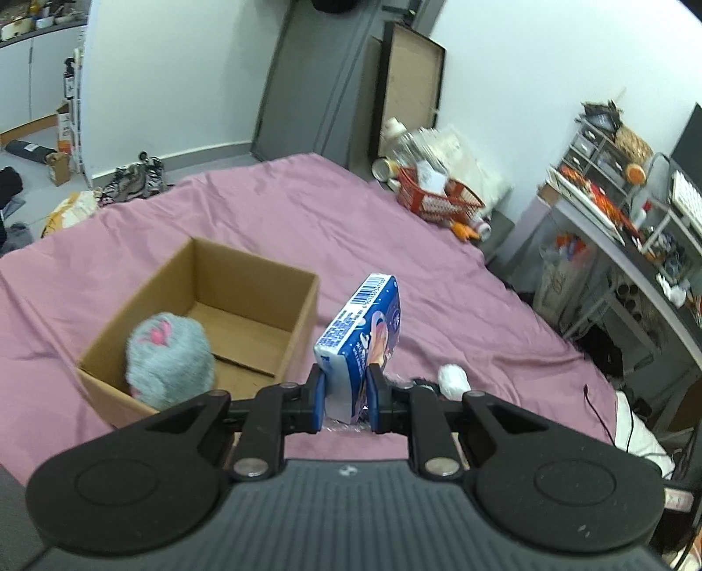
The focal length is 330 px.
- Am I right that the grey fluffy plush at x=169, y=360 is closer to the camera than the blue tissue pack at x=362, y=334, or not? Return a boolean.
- False
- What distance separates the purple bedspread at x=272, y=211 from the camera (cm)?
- 53.1 centimeters.
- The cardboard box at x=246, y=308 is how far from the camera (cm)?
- 36.1 centimeters.
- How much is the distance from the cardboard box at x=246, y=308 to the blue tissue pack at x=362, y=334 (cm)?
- 25.8 centimeters.
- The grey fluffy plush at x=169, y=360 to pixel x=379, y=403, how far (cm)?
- 20.6 centimeters.
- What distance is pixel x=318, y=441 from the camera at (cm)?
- 29.1 centimeters.
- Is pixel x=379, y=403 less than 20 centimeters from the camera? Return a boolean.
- True
